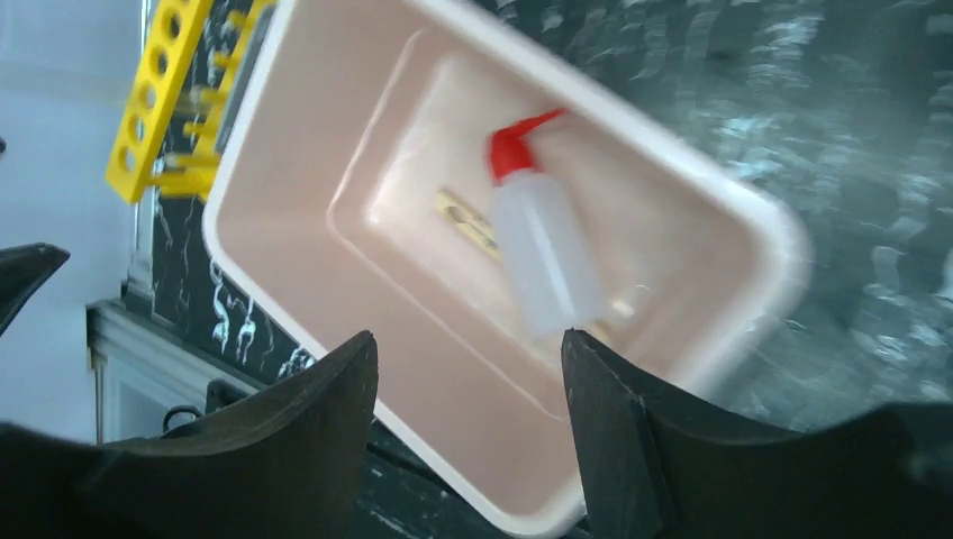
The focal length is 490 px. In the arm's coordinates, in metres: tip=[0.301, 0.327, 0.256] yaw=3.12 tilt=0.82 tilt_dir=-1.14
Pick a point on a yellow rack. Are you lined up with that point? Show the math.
Yellow rack: at (156, 72)
Going straight down, the gripper lands at: (606, 255)
Gap right in the image ≈ -0.351 m
Gap up in the image ≈ 0.148 m
Image right, in the arm's axes = (cos(yaw), sin(yaw)) = (cos(3.12), sin(3.12)) = (-1.000, 0.022)
Image up, in the arm's axes = (-sin(yaw), cos(yaw)) = (-0.022, -1.000)
Move = gap right × image right + gap up × image up = -0.351 × (-1.000, 0.022) + 0.148 × (-0.022, -1.000) = (0.348, -0.156) m
Target = tip + move = (0.301, 0.327) + (0.348, -0.156) = (0.649, 0.171) m
Length of the move = √(0.348² + (-0.156)²) = 0.381 m
Lined up (within 0.02 m)? 0.381 ≥ 0.02, so no
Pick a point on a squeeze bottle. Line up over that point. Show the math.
Squeeze bottle: at (544, 253)
Going straight down, the gripper lands at: (606, 255)
Gap right in the image ≈ -0.031 m
Gap up in the image ≈ 0.006 m
Image right, in the arm's axes = (cos(yaw), sin(yaw)) = (cos(3.12), sin(3.12)) = (-1.000, 0.022)
Image up, in the arm's axes = (-sin(yaw), cos(yaw)) = (-0.022, -1.000)
Move = gap right × image right + gap up × image up = -0.031 × (-1.000, 0.022) + 0.006 × (-0.022, -1.000) = (0.031, -0.007) m
Target = tip + move = (0.301, 0.327) + (0.031, -0.007) = (0.332, 0.320) m
Length of the move = √(0.031² + (-0.007)²) = 0.032 m
Already lined up (within 0.02 m)? 0.032 ≥ 0.02, so no
